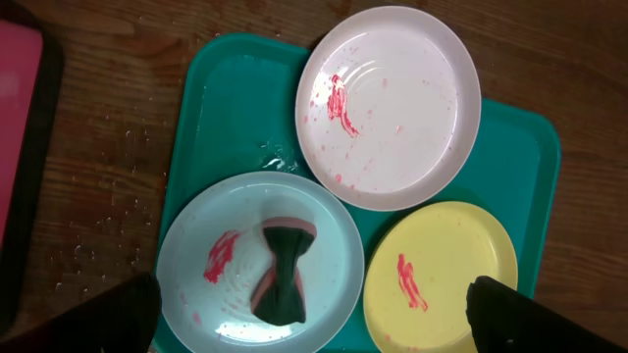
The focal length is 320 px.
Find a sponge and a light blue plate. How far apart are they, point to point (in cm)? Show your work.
Sponge: pixel (278, 307), depth: about 28.1 cm
Light blue plate: pixel (212, 322), depth: about 29.8 cm
Difference in the image plane: about 6.7 cm
Depth difference = 29.8 - 28.1 = 1.7 cm
Straight-line distance = sqrt(difference in the image plane^2 + depth difference^2) = sqrt(6.7^2 + 1.7^2) = 6.9 cm
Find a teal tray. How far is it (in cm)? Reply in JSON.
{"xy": [236, 133], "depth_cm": 29.2}
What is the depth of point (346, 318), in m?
0.312
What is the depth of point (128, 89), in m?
0.271
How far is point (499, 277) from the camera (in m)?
0.371
